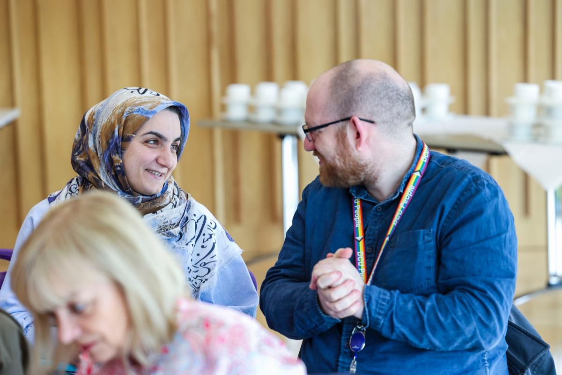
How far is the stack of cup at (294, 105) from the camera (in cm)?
941.4
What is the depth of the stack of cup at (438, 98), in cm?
925.8
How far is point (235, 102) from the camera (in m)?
9.94
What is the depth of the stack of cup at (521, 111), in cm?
765.2
